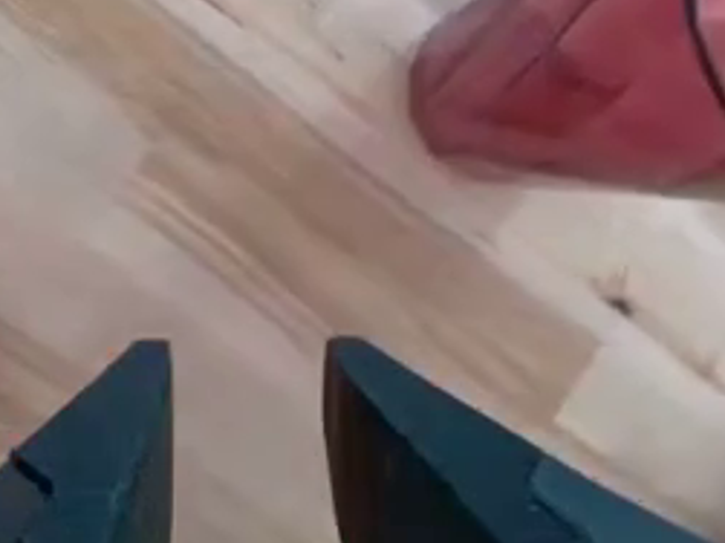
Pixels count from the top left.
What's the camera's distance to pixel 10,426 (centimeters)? Close to 28.9 cm.
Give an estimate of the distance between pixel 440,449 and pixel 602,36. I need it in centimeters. My estimate is 15.0 cm.
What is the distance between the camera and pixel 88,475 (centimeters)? 6.9 cm from the camera.
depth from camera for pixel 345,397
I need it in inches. Roughly 3.9 in from the viewpoint.
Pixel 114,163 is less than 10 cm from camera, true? No
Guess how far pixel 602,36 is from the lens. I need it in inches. Approximately 8.3 in.
